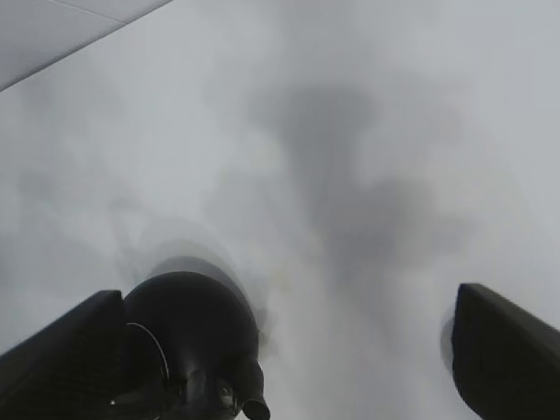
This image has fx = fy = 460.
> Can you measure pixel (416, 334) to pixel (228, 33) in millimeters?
About 304 millimetres.
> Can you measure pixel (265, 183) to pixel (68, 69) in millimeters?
About 306 millimetres.
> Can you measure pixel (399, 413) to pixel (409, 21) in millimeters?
About 279 millimetres.
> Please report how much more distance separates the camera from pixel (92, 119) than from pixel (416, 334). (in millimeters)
About 192 millimetres.
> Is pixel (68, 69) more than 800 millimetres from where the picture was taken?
No.
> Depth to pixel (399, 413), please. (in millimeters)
About 321 millimetres.
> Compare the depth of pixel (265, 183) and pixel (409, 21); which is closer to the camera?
Pixel (409, 21).
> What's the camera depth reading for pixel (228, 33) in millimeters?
About 424 millimetres.
